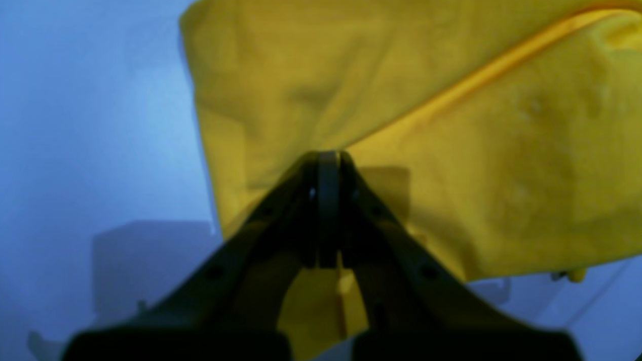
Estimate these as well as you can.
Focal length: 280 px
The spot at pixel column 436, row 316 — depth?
0.052 meters
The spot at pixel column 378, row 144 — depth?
0.133 meters
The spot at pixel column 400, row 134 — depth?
0.135 meters
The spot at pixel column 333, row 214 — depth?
0.098 meters
